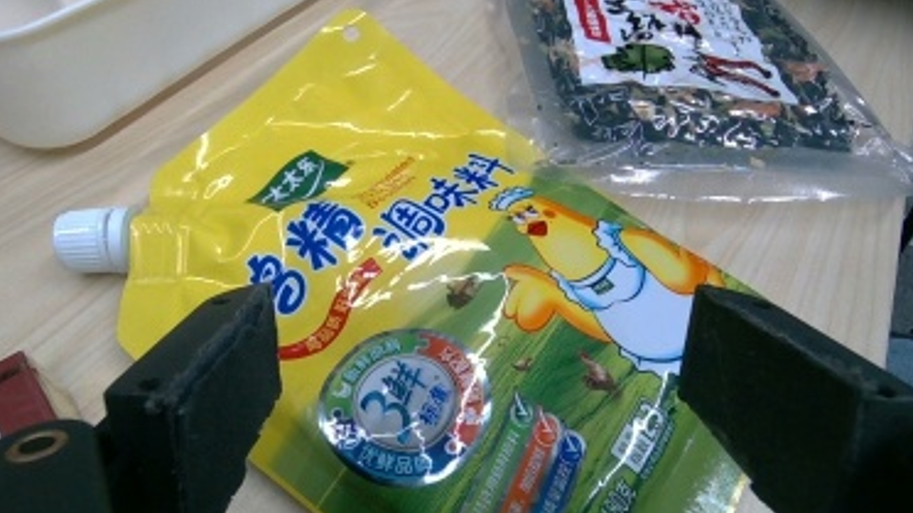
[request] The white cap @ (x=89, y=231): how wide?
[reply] 2.1 cm
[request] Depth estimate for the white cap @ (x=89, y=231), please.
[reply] 15.9 cm
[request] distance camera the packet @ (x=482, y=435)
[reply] 12.9 cm
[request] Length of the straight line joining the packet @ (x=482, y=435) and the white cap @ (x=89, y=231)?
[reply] 13.0 cm
